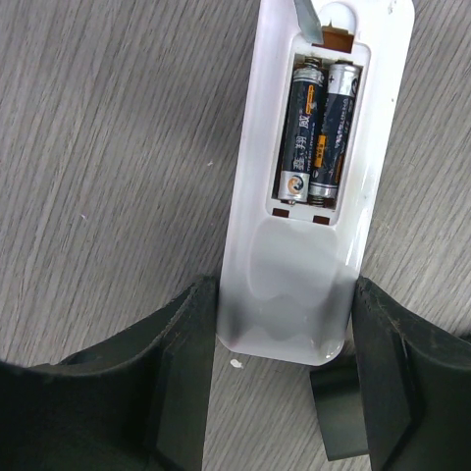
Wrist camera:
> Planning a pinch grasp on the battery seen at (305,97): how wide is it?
10 millimetres.
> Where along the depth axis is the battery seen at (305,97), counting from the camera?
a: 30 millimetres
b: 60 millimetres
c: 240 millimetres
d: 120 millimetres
d
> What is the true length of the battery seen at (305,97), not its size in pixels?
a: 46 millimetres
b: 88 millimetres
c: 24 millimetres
a
